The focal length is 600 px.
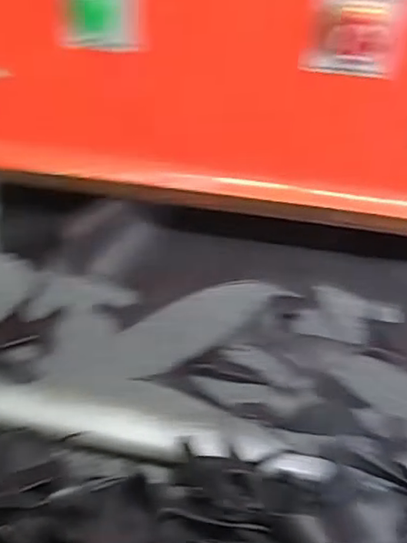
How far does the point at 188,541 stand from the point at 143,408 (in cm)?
13.0

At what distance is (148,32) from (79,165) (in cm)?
15.1

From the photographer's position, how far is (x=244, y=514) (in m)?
0.504

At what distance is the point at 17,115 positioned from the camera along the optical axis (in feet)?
2.201

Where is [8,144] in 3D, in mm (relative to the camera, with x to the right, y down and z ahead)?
(-217, -135, 681)

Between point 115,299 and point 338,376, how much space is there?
243mm

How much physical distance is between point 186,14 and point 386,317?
0.364 m

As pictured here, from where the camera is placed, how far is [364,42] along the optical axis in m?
0.528

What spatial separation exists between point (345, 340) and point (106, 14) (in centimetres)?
37.0

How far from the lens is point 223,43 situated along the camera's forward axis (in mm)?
671

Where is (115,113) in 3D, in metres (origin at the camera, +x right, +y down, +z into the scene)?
(-0.101, -0.166, 0.699)

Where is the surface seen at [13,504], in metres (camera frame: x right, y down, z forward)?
(-0.162, 0.198, 0.469)

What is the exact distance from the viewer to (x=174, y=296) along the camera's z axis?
66.1cm

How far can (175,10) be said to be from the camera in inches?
26.03

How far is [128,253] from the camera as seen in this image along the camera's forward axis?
65.9 cm

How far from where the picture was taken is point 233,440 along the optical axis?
1.776 ft

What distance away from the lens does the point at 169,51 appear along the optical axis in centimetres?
67.8

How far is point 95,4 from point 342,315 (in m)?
0.368
